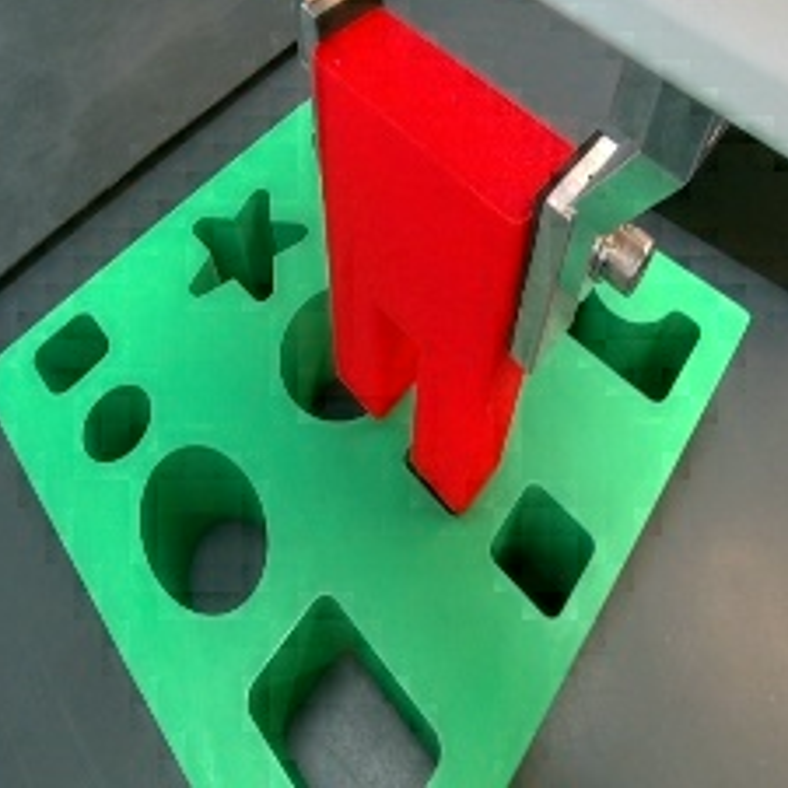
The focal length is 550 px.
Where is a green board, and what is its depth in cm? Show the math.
Pixel: (183, 390)
Edge pixels: (44, 321), (598, 608)
Apparent size = sqrt((598 - 44)^2 + (608 - 321)^2) = 624 px
True size: about 24.0 cm
Distance from the camera = focal length * true size / apparent size = 550 * 24.0 / 624 = 21.2 cm
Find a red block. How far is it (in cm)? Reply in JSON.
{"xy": [432, 180], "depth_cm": 11.9}
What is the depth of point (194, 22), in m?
0.38
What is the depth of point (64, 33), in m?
0.33
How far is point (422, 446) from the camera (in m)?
0.18
